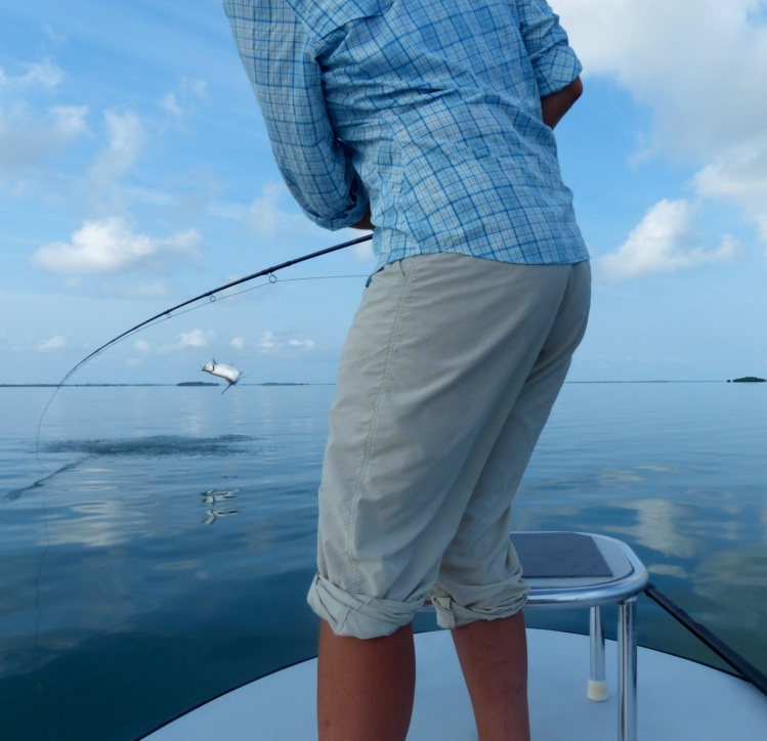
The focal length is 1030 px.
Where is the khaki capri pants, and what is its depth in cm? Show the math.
Location: (437, 438)
Edges: (376, 635), (496, 263)
Size in pixels = sqrt((496 - 376)**2 + (635 - 263)**2) = 391 px
Physical size ~ 70.3 cm
Depth = focal length * physical size / size in pixels = 1030 * 70.3 / 391 = 185.2 cm
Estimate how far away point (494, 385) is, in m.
1.880
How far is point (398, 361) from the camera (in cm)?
182.0
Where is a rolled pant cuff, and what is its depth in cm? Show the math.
Location: (358, 611)
Edges: (307, 600), (411, 621)
Size in pixels = sqrt((411 - 307)**2 + (621 - 600)**2) = 106 px
Physical size ~ 19.0 cm
Depth = focal length * physical size / size in pixels = 1030 * 19.0 / 106 = 184.6 cm
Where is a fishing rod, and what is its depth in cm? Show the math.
Location: (182, 304)
Edges: (38, 421), (370, 236)
Size in pixels = sqrt((370 - 38)**2 + (421 - 236)**2) = 380 px
Physical size ~ 140.6 cm
Depth = focal length * physical size / size in pixels = 1030 * 140.6 / 380 = 381.1 cm
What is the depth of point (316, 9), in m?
1.880
